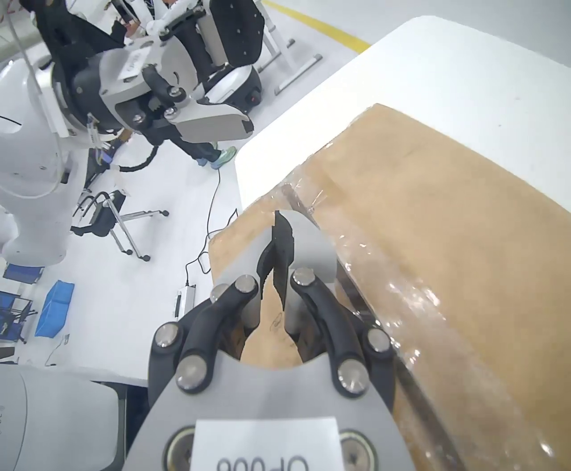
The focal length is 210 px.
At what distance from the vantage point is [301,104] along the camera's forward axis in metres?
0.57

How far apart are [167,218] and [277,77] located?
169.6 centimetres

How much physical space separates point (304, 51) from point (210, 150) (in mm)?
1311

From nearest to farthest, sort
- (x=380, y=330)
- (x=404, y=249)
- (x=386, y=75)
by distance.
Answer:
(x=380, y=330) → (x=404, y=249) → (x=386, y=75)

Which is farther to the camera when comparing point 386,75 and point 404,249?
point 386,75

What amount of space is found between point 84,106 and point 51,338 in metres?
3.52

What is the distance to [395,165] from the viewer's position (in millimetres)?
160

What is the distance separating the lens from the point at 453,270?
114mm

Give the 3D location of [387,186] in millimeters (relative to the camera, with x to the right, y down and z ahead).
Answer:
(82, -31, 157)

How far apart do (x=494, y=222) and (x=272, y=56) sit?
2788mm

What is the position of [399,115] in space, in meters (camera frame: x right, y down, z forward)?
(0.106, -0.098, 0.179)

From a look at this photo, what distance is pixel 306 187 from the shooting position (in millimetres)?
203

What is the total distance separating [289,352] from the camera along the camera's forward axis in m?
0.15

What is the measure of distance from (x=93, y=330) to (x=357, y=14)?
3.68m

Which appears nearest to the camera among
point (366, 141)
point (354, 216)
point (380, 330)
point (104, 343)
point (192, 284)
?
point (380, 330)

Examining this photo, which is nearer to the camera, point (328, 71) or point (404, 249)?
point (404, 249)

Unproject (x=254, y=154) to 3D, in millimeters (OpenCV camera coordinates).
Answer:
(-65, -205, 594)

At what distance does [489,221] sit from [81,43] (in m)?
0.32

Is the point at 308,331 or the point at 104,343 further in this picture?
the point at 104,343

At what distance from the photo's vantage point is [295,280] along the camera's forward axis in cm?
8.3

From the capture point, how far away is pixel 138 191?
266.5cm

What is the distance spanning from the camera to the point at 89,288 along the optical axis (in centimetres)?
222.9

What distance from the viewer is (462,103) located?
1.028 ft
